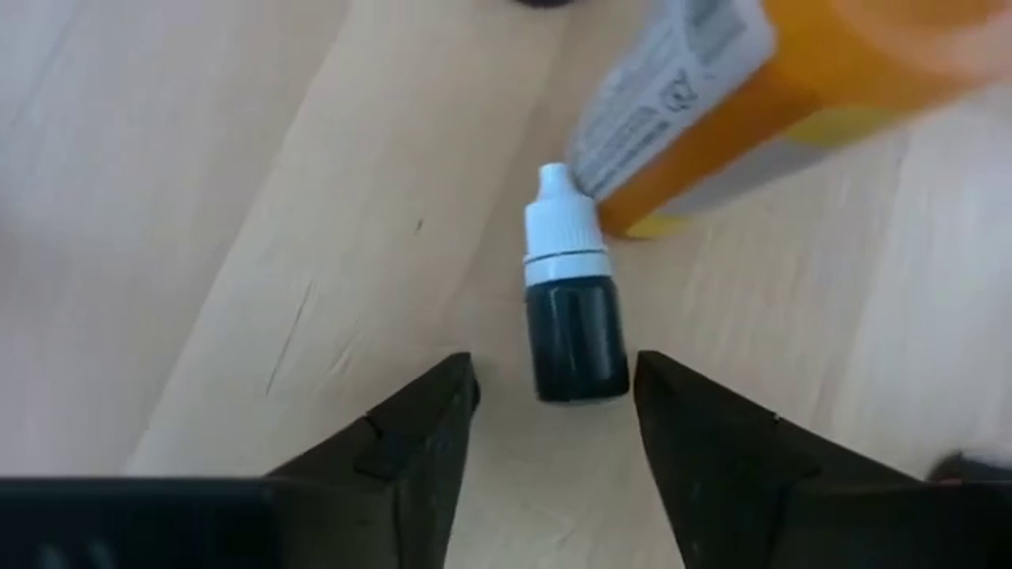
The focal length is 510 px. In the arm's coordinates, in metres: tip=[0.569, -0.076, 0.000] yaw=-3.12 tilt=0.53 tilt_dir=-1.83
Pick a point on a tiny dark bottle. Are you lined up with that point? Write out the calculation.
Tiny dark bottle: at (571, 308)
Going straight down, the gripper lands at: (557, 378)
Error right in the picture ≈ -0.002 m
Error up in the picture ≈ 0.013 m
Picture right, in the arm's axes = (cos(yaw), sin(yaw)) = (cos(-3.12), sin(-3.12)) = (-1.000, -0.022)
Picture up, in the arm's axes = (-sin(yaw), cos(yaw)) = (0.022, -1.000)
Move = error right * picture right + error up * picture up = -0.002 * (-1.000, -0.022) + 0.013 * (0.022, -1.000) = (0.002, -0.013) m
Target = tip + move = (0.569, -0.076) + (0.002, -0.013) = (0.571, -0.089) m
Length of the move = sqrt(0.002^2 + (-0.013)^2) = 0.013 m
Lined up (within 0.02 m)? 0.013 < 0.02, so yes
